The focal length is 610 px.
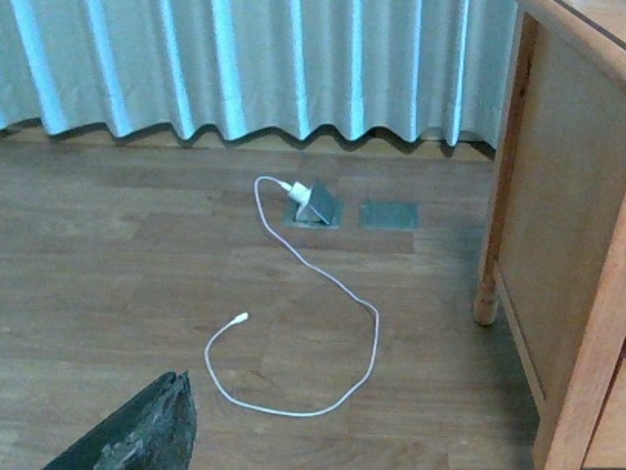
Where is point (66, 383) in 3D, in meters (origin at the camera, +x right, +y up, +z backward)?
(-0.348, -0.211, -0.894)

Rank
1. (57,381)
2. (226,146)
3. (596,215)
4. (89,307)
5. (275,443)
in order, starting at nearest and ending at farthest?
(596,215), (275,443), (57,381), (89,307), (226,146)

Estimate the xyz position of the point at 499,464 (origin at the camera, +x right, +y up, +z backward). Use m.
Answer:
(0.230, -0.284, -0.721)

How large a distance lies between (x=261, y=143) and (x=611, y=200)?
129.8 cm

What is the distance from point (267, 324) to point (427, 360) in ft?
0.864

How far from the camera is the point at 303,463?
74.6 cm

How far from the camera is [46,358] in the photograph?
942mm

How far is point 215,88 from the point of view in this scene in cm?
156.4

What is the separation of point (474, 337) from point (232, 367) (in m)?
0.376

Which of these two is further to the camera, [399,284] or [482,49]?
[482,49]

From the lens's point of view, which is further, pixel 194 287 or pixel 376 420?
pixel 194 287

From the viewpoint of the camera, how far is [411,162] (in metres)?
1.561

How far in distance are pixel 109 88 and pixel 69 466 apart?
160.6cm

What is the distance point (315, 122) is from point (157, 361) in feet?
2.888

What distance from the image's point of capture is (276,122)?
1624 mm

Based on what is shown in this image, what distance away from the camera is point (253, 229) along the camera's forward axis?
4.134 feet

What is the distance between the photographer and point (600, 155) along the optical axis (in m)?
0.465

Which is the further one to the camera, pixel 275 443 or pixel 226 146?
pixel 226 146

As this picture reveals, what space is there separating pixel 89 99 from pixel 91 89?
26mm

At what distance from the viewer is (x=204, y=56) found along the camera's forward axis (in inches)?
60.23

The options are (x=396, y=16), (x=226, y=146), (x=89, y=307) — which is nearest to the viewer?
(x=89, y=307)

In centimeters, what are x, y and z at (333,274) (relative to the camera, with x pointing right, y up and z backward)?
(3.9, -7.1, -111.0)

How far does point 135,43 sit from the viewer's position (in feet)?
5.033
